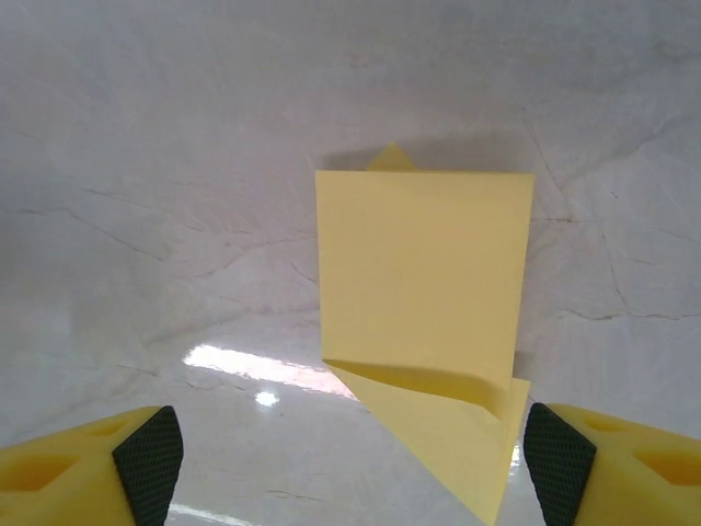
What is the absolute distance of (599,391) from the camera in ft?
0.734

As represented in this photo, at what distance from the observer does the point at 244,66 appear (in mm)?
210

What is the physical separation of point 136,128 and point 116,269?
0.076m

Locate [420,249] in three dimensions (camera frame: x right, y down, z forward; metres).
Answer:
(0.036, -0.007, 0.206)

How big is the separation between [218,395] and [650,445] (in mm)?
218

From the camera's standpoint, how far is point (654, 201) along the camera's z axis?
0.669ft

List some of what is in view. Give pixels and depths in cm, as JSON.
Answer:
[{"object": "paper", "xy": [422, 296], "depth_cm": 21.0}]

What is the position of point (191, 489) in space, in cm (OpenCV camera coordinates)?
(-9.3, 13.6, 25.8)

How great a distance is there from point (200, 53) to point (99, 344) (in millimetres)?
169

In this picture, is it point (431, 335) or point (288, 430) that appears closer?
point (431, 335)

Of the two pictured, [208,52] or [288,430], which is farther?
[288,430]

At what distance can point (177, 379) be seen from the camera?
9.65 inches

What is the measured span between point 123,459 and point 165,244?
175 mm

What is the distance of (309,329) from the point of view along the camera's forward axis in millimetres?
232

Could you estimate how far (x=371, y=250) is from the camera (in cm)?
21.0

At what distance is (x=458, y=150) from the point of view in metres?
0.208

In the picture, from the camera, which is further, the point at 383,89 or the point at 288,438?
the point at 288,438

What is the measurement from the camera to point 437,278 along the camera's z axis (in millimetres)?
207
